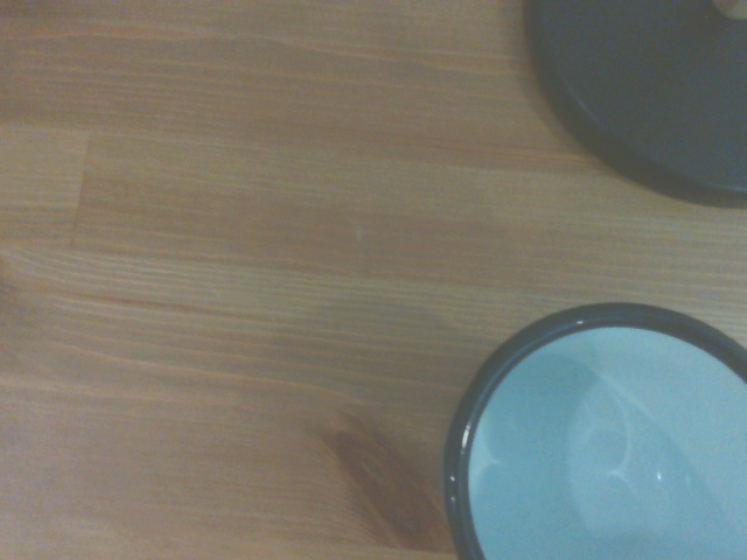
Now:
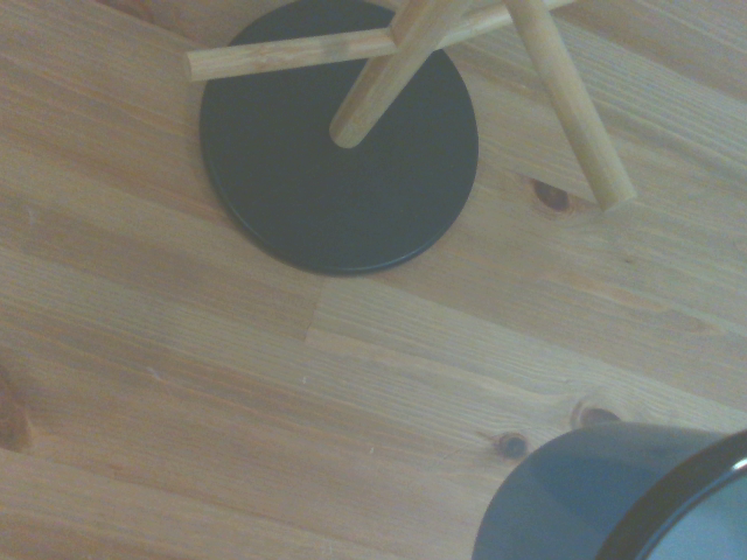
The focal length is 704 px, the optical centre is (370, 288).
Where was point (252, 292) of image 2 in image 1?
[672, 254]
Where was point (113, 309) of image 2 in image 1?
[496, 324]
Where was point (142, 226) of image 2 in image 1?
[497, 204]
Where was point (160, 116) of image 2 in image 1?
[475, 56]
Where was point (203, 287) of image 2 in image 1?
[603, 265]
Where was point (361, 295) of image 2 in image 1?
out of view
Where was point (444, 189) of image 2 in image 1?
out of view
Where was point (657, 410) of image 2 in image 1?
out of view
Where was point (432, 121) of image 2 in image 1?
out of view
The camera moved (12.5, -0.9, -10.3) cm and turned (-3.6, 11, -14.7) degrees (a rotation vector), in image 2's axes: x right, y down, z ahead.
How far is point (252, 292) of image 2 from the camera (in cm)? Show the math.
Match in image 1: (672, 254)
Lens distortion: small
Corrected for the turn = (672, 254) rotated by (3.6, -11, 14.7) degrees = (528, 270)
Shift in x = 528 - 252 = 276 px
Pixels from centre = 528 - 370 = 158 px
Depth = (focal length * move right - pixels from centre * move ahead) / shift = (704 * 12.5 - 158 * (-10.3)) / 276 = (8800 - (-1627.4)) / 276 = 10427.4 / 276 = 37.8 cm
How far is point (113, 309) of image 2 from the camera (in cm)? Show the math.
Match in image 1: (496, 324)
Lens distortion: small
Corrected for the turn = (496, 324) rotated by (3.6, -11, 14.7) degrees = (353, 293)
Shift in x = 353 - 113 = 240 px
Pixels from centre = 353 - 370 = -17 px
Depth = (focal length * move right - pixels from centre * move ahead) / shift = (704 * 12.5 - (-17) * (-10.3)) / 240 = (8800 - 175.1) / 240 = 8624.9 / 240 = 35.9 cm
